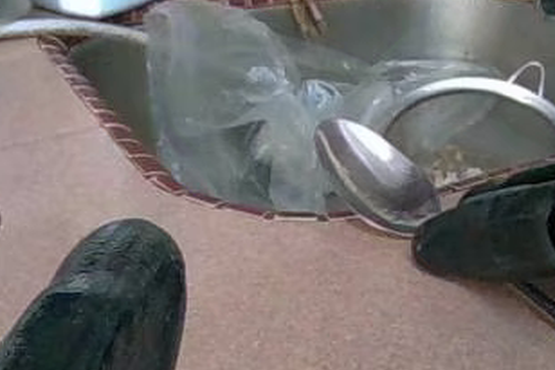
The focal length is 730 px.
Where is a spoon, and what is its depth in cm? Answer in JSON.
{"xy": [384, 188], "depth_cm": 27.9}
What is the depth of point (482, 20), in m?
0.659
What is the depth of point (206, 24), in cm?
53.3
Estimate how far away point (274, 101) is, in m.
0.568
